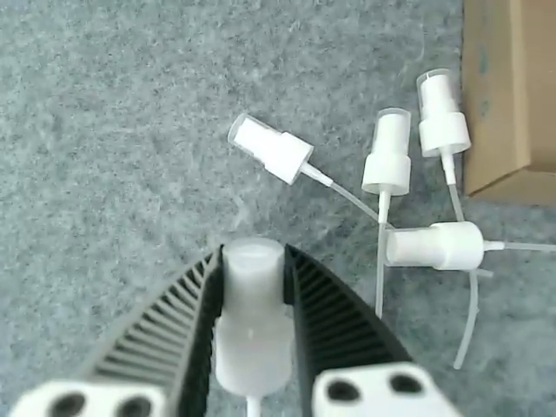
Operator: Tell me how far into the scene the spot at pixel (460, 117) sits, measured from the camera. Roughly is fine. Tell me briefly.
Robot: 0.19 metres or so.
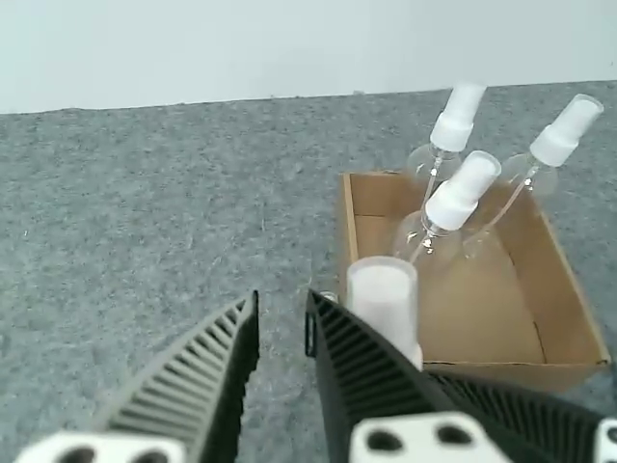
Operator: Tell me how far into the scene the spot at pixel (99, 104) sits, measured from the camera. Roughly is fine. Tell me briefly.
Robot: 0.45 metres or so.
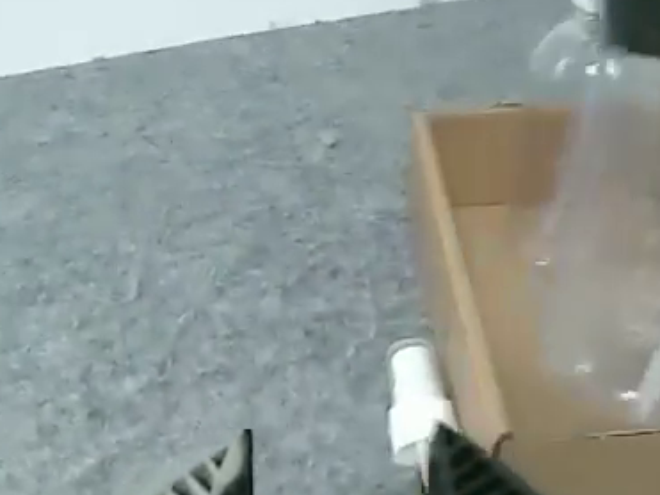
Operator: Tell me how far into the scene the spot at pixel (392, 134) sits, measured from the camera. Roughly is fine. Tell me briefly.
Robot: 0.41 metres or so.
